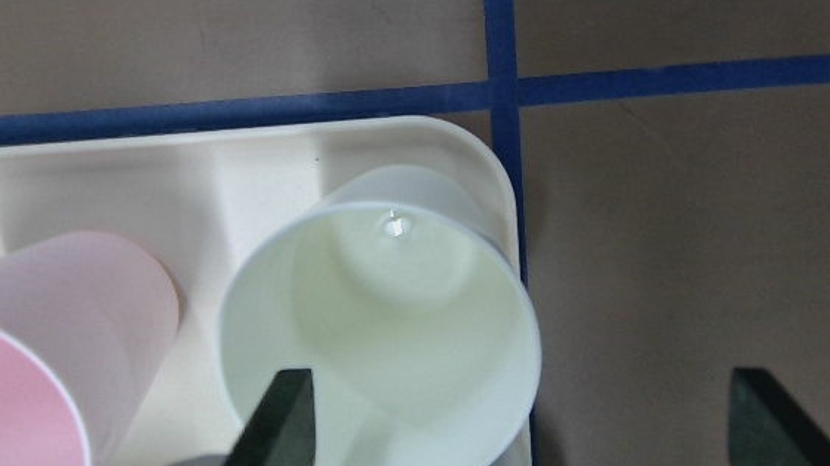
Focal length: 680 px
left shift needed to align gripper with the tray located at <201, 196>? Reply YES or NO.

YES.

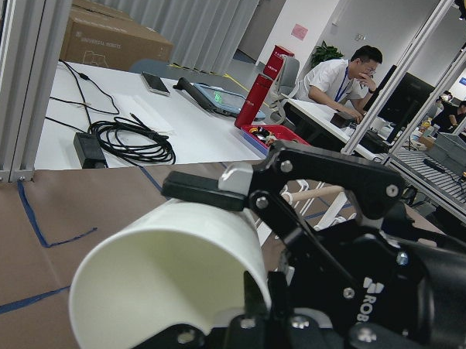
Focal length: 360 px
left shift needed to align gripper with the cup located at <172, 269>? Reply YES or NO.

YES.

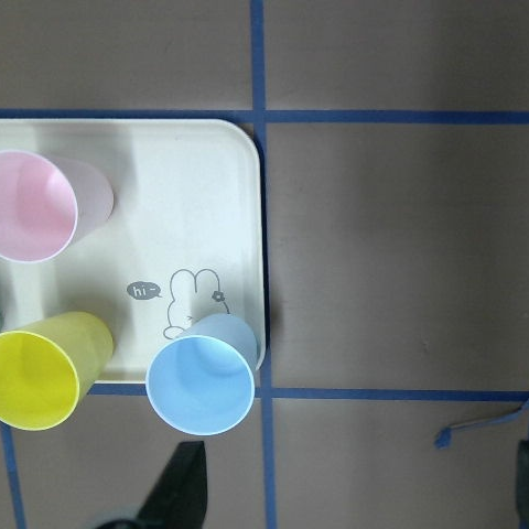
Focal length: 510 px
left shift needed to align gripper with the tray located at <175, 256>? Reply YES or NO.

YES.

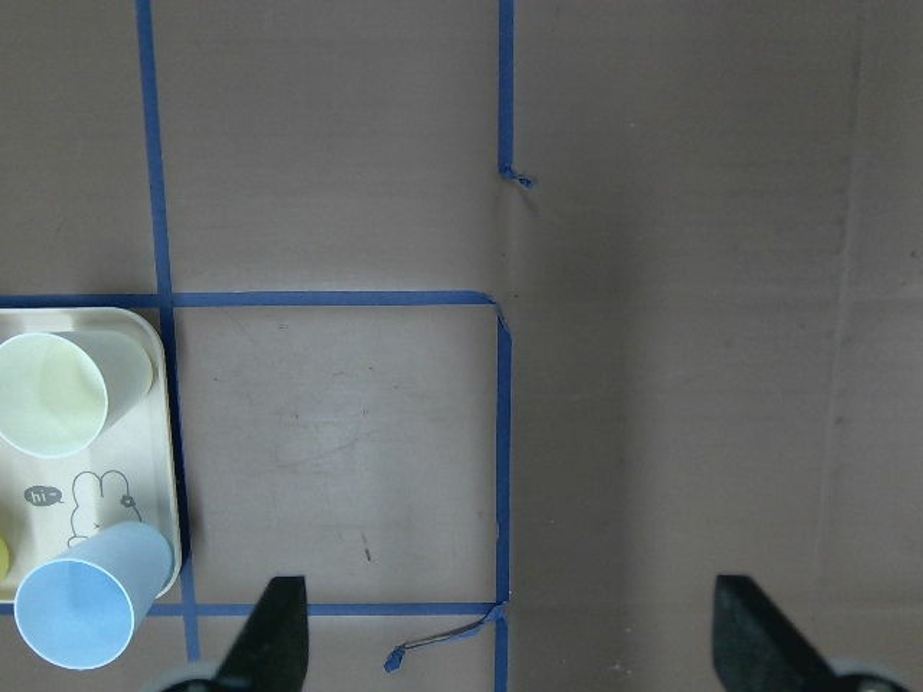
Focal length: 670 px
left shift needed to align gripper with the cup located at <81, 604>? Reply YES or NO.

YES.

